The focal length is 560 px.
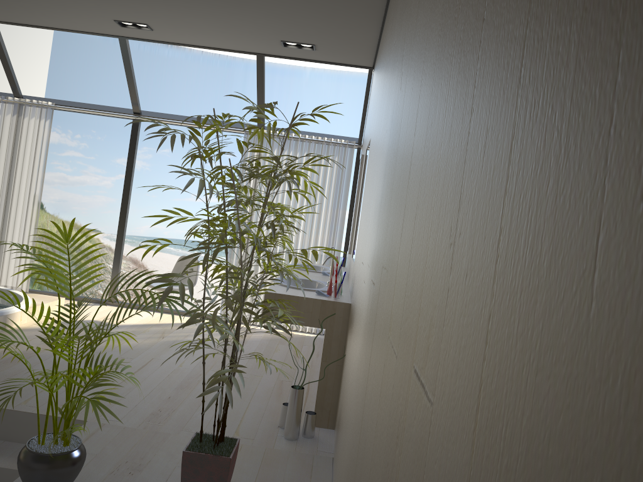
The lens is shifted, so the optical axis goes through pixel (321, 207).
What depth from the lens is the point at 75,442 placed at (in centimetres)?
233

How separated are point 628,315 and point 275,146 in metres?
5.75

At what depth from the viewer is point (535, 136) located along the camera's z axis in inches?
16.5

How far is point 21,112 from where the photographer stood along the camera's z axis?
604 centimetres

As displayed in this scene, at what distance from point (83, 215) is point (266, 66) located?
665cm

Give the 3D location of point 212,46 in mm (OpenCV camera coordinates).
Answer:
(-1052, -1555, 5369)

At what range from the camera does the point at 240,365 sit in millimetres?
2167

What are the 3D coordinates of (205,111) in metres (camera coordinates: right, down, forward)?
(-3.38, -2.81, 16.20)

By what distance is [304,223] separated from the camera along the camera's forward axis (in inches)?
232

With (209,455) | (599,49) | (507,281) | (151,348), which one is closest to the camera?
(599,49)

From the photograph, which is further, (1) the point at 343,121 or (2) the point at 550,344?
(1) the point at 343,121

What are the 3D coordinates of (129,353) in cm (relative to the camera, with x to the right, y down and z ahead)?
(-152, 115, 438)

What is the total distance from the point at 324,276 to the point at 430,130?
12.3 ft

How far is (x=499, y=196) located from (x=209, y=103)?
16.4 m

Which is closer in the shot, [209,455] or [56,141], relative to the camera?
[209,455]

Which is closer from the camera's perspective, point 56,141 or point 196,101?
point 56,141

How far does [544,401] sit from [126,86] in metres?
16.5

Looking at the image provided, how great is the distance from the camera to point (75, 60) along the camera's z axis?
1475cm

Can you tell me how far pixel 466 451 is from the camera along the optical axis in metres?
0.49

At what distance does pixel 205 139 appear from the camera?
219cm

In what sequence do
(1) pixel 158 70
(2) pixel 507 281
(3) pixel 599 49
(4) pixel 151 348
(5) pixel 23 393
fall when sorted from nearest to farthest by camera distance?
(3) pixel 599 49
(2) pixel 507 281
(5) pixel 23 393
(4) pixel 151 348
(1) pixel 158 70

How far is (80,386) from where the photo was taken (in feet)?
7.33

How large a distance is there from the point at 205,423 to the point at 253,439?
0.33 metres
